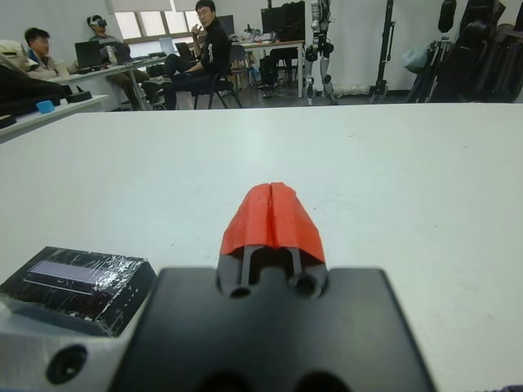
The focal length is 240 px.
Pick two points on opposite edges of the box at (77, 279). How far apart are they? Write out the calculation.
Actual size ≈ 6.2 cm
Endpoints: (72, 328), (81, 251)
Size in the image = √((81 - 72)² + (328 - 251)²) = 78 px
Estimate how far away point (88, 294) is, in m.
0.172
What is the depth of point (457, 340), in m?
0.146
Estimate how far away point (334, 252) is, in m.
0.214
